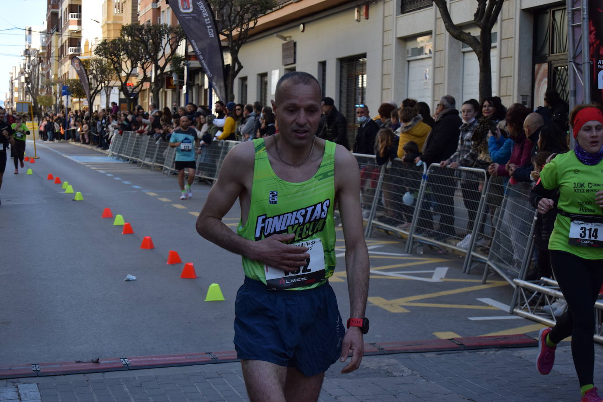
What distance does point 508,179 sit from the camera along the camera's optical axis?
830 cm

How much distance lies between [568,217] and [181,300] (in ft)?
12.3

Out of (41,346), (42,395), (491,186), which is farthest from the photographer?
(491,186)

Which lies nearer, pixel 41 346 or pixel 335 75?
pixel 41 346

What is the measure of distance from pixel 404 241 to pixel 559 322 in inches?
247

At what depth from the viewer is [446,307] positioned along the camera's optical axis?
24.3 feet

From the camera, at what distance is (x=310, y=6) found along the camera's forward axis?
85.6ft

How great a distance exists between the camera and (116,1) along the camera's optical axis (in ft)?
240

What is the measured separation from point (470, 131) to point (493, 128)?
691 millimetres

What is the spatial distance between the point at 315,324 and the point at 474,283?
221 inches

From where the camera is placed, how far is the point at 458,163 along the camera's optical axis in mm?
9766

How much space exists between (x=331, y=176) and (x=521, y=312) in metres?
4.29

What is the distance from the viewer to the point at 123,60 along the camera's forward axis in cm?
4300

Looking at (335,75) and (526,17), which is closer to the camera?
(526,17)

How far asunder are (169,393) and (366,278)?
2094mm

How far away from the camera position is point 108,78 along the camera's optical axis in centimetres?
5406

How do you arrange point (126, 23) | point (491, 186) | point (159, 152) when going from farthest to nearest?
point (126, 23) > point (159, 152) > point (491, 186)

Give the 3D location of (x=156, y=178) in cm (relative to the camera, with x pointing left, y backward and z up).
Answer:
(379, -2161, 58)

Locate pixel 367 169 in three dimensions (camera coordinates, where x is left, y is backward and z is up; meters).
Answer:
(-0.96, -11.88, 0.46)

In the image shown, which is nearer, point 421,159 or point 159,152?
point 421,159

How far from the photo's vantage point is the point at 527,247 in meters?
7.25

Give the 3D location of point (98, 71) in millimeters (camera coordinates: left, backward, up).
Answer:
(13124, -53156, 8367)

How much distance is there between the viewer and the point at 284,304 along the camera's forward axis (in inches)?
125
